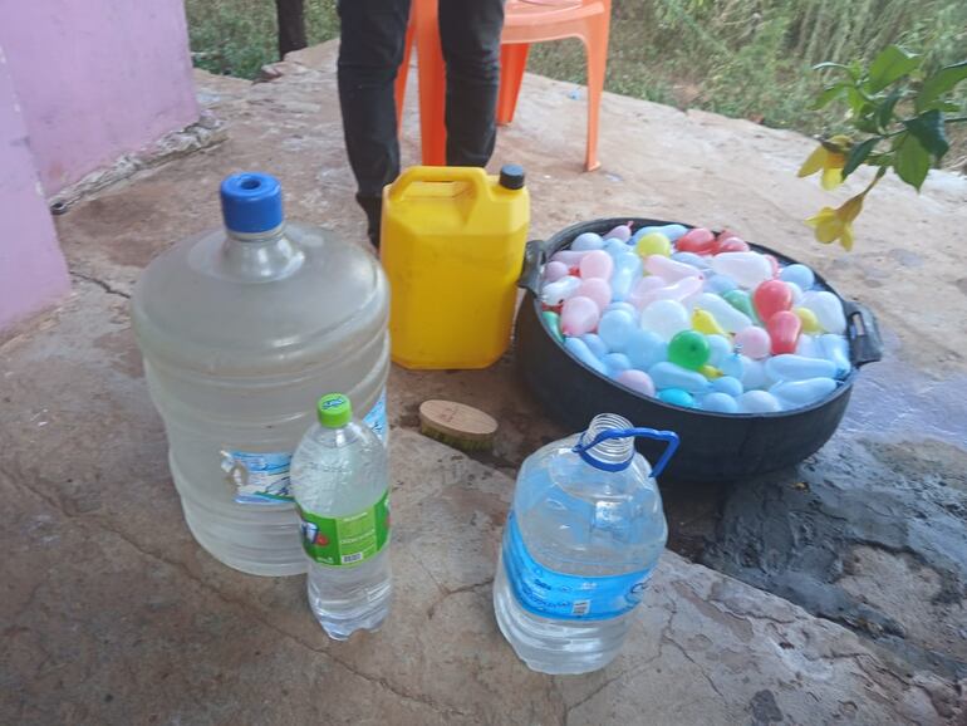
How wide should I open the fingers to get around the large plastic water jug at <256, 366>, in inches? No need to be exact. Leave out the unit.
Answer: 10
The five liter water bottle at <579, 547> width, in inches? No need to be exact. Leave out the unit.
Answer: 6
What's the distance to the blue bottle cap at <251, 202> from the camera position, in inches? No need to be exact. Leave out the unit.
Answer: 44
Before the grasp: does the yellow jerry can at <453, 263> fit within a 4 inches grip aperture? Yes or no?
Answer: No.
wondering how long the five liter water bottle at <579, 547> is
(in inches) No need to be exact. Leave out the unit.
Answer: 11
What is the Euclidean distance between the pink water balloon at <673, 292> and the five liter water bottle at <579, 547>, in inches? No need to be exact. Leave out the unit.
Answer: 23
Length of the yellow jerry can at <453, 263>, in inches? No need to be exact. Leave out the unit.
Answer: 11
